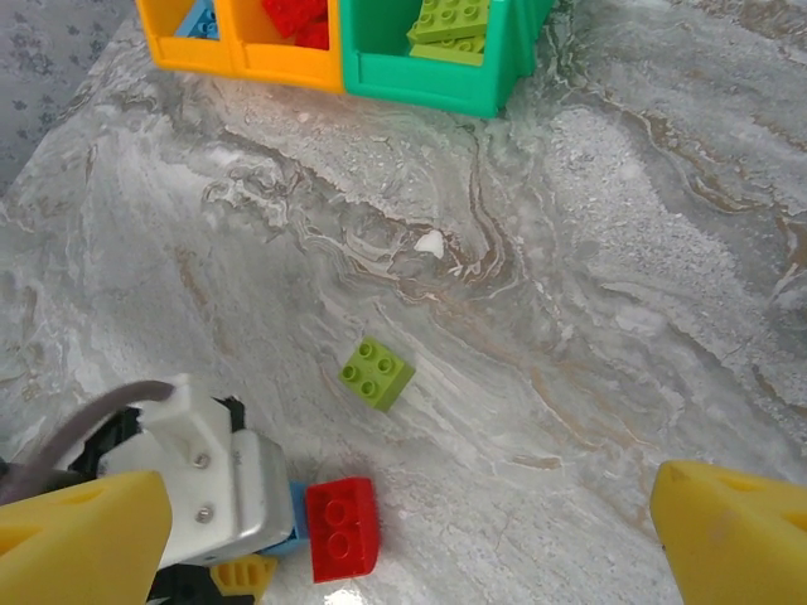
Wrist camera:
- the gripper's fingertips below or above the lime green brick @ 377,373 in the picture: Below
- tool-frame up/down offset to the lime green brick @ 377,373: 3 inches down
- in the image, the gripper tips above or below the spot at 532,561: Above
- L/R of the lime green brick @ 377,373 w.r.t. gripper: Left
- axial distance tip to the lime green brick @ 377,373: 7 inches
